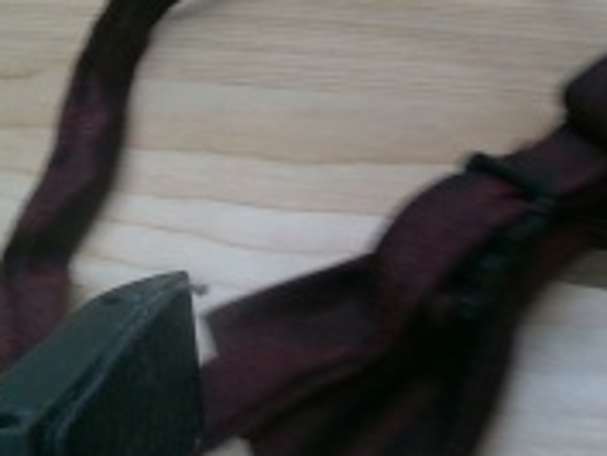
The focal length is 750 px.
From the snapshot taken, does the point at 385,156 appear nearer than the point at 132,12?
Yes

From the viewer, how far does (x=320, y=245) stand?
0.151 m

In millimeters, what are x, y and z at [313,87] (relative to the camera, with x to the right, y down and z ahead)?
(3, -31, 171)

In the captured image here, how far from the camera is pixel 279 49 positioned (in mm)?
179

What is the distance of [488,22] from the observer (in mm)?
162

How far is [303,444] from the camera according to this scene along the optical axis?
4.50 inches

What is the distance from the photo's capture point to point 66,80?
199 millimetres

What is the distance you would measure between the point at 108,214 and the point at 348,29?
0.223ft

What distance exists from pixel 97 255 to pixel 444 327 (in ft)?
0.303

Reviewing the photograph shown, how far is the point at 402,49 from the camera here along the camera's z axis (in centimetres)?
16.7

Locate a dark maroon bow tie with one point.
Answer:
[516, 276]

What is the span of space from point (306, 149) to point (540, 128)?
0.050m

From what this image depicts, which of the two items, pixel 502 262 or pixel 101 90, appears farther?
pixel 101 90

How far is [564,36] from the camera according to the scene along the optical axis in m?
0.153

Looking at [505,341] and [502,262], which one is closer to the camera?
[502,262]

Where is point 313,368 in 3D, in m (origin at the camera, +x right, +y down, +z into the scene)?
(0.002, 0.020, 0.107)

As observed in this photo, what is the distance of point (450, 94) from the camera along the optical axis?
0.514 feet

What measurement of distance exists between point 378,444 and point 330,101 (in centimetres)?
7.8
